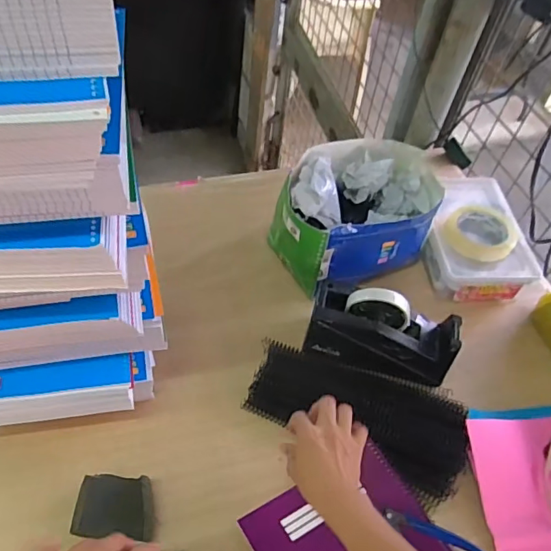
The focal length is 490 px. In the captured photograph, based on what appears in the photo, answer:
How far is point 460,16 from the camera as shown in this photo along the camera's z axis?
99.0 centimetres

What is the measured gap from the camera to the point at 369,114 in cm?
138.9

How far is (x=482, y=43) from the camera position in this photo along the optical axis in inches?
40.41

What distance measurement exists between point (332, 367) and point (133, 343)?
0.294 m

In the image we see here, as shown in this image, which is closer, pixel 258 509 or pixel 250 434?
pixel 258 509

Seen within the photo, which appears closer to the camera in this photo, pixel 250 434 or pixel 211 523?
pixel 211 523

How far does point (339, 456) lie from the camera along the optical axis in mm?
511

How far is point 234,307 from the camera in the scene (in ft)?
2.538

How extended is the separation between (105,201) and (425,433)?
51.2 cm

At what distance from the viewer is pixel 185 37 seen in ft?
8.094

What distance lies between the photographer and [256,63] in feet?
7.425

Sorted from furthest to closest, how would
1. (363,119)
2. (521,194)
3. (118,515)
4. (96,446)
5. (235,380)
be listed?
(363,119), (521,194), (235,380), (96,446), (118,515)

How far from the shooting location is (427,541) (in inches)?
21.87

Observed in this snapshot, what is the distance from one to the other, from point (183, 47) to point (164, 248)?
196.9 cm

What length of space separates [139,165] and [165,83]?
46.9 centimetres

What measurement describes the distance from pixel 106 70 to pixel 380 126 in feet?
3.641

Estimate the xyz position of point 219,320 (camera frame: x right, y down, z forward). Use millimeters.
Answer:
(-89, 72, 755)

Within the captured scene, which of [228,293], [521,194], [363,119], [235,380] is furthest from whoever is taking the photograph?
[363,119]

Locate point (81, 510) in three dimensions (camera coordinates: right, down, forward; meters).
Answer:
(-0.225, 0.272, 0.516)

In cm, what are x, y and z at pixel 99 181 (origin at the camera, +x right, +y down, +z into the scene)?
(-12.8, -6.6, 35.6)

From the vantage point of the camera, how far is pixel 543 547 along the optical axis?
0.580 m

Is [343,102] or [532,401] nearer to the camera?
[532,401]

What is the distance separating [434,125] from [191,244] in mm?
602
